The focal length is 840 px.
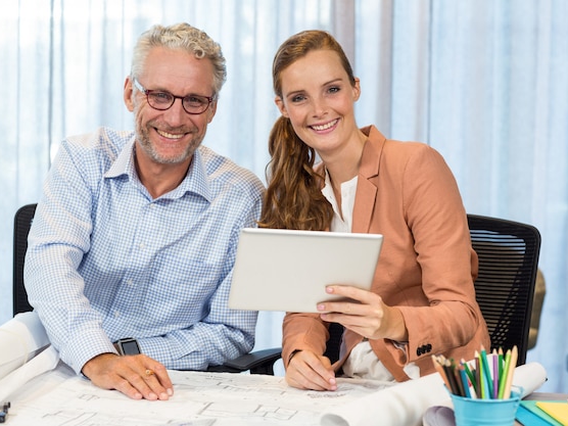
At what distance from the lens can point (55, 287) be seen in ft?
6.06

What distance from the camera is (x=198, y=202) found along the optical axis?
2097 millimetres

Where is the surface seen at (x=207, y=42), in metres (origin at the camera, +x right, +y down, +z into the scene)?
(-0.19, -0.42, 2.09)

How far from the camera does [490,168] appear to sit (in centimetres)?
399

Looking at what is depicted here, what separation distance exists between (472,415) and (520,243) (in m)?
1.04

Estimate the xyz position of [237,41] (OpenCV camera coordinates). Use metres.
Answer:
(-0.21, -0.79, 3.88)

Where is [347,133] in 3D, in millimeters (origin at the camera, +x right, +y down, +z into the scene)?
(150, -187, 1977)

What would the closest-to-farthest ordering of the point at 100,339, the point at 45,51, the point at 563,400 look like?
the point at 563,400 < the point at 100,339 < the point at 45,51

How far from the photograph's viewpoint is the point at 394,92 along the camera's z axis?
157 inches

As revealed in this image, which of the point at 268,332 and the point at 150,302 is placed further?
the point at 268,332

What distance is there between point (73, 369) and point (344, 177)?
77cm

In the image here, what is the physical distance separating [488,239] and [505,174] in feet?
6.52

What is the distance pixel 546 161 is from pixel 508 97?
0.35 meters

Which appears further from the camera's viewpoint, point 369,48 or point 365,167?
point 369,48

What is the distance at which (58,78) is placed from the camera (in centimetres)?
387

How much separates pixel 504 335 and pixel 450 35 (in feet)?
7.37

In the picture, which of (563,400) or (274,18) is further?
(274,18)

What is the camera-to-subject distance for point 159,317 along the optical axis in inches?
80.9

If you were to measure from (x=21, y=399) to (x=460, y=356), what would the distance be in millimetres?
939

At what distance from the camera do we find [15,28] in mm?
3838

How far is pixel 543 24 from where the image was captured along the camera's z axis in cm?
394

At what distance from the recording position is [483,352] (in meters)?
1.09

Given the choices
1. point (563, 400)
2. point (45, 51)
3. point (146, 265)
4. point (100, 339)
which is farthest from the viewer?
point (45, 51)
